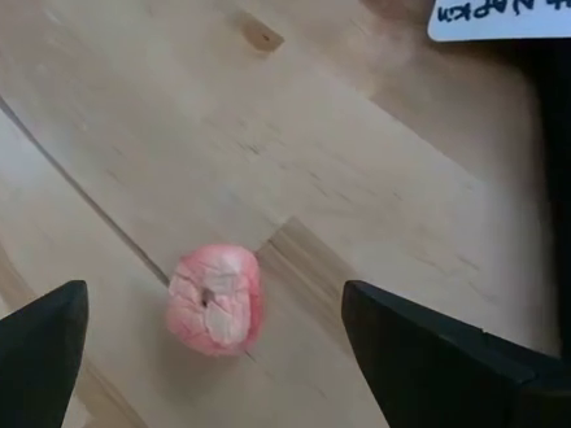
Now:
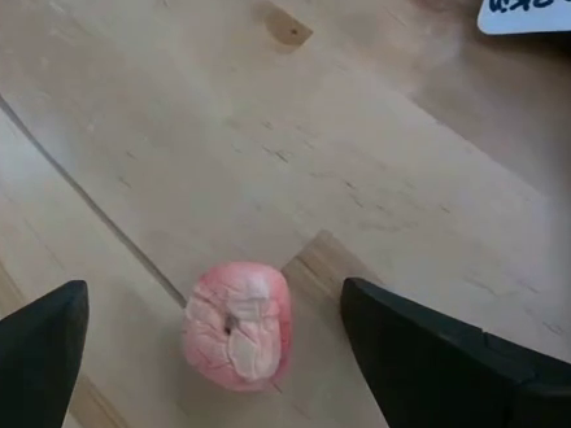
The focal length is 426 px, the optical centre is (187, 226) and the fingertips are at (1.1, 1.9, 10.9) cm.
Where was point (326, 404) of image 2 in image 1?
[293, 367]
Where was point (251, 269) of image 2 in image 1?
[225, 249]
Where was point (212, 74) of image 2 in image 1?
[193, 77]
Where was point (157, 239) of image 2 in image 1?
[144, 226]
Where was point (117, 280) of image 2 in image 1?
[109, 265]
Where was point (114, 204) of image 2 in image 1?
[106, 197]
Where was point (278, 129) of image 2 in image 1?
[251, 126]
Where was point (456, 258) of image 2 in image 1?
[408, 240]
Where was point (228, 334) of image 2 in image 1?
[205, 306]
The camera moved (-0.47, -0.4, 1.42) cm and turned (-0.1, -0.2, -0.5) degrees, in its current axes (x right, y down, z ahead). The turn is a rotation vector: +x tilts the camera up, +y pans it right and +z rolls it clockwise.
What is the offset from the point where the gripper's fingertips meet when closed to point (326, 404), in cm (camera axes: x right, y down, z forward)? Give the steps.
In image 1: (293, 367)
Lens distortion: small
Corrected for the turn = (293, 367) rotated by (0.1, 0.2, 0.5) degrees = (293, 367)
Shift in y = 367 − 404 = -37 px
Pixels from centre = 367 − 226 = 141 px
Depth = (focal length × move down − pixels from centre × move ahead) / shift = (426 × (-0.4) − 141 × 1.42) / (-37) = (-170.4 − 200.22) / (-37) = -370.62 / (-37) = 10.0 cm
Right of the camera = (x − centre x) × depth / focal length = (326 − 187) × 10.0 / 426 = 3.3 cm
Down from the camera = (y − centre y) × depth / focal length = (404 − 226) × 10.0 / 426 = 4.2 cm
From the fingertips = (right, down, depth) − fingertips = (3.3, 4.2, 10.0) − (1.1, 1.9, 10.9) = (2.2, 2.3, -0.9) cm
Would the fingertips close on that exact spot? no
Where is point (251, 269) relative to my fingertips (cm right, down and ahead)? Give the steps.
In image 1: (225, 249)
Lens distortion: small
Corrected for the turn = (225, 249) rotated by (0.1, 0.2, 0.5) degrees = (226, 249)
Shift in x = 226 − 251 = -25 px
Pixels from centre = 226 − 187 = 39 px
Depth = (focal length × move right − pixels from centre × move ahead) / shift = (426 × (-0.47) − 39 × 1.42) / (-25) = (-200.22 − 55.38) / (-25) = -255.6 / (-25) = 10.2 cm
Right of the camera = (x − centre x) × depth / focal length = (251 − 187) × 10.2 / 426 = 1.5 cm
Down from the camera = (y − centre y) × depth / focal length = (269 − 226) × 10.2 / 426 = 1.0 cm
From the fingertips = (right, down, depth) − fingertips = (1.5, 1.0, 10.2) − (1.1, 1.9, 10.9) = (0.4, -0.9, -0.7) cm
Would the fingertips close on that exact spot? maybe
